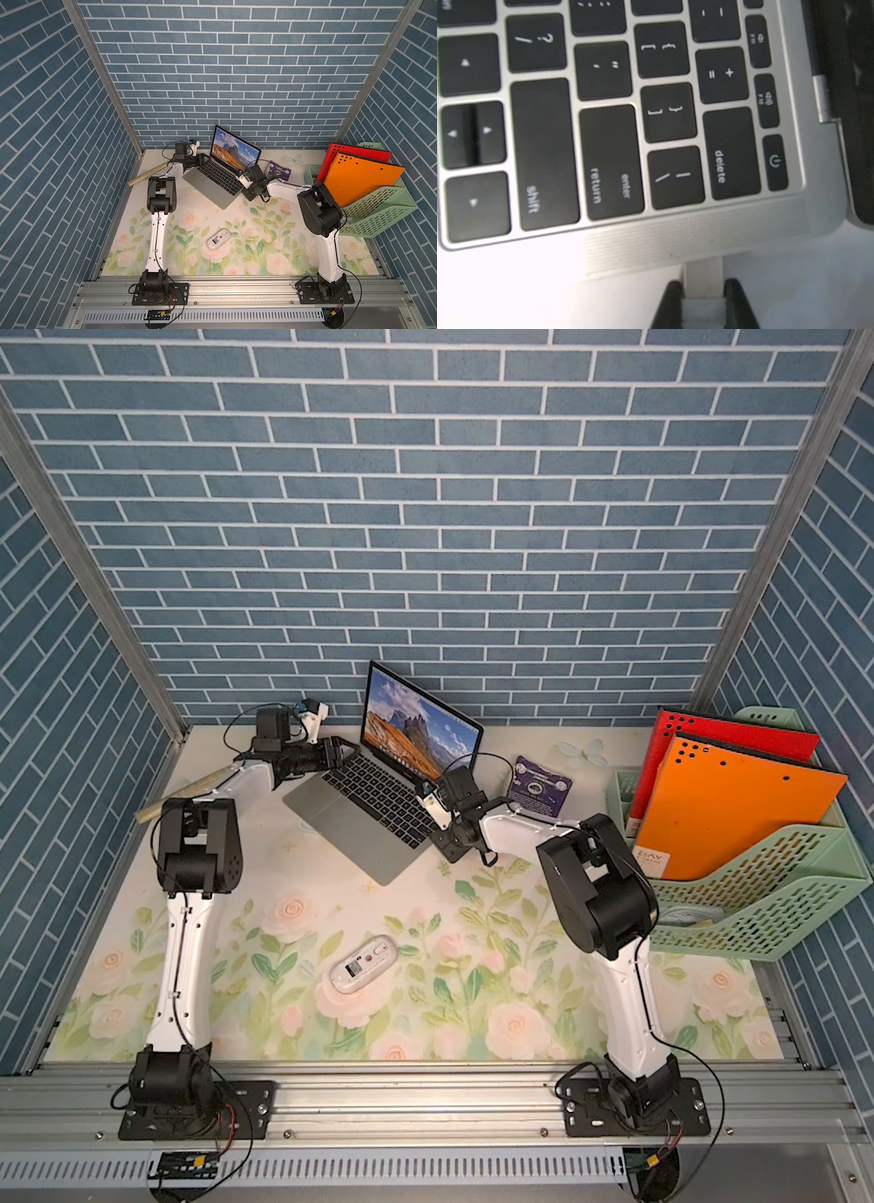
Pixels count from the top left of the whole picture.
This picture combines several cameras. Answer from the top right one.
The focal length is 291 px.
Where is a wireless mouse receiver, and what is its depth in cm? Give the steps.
Location: (703, 270)
Endpoints: (683, 279), (723, 277)
Span in pixels = √((723 - 683)² + (279 - 277)²) = 40 px
Real span ≈ 1.3 cm
Depth = focal length × real span / span in pixels = 291 × 1.3 / 40 = 9.5 cm
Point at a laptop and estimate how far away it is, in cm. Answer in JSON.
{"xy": [682, 229], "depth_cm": 8.8}
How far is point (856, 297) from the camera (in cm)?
10.5
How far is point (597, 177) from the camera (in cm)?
8.4
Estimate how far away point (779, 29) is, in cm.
9.8
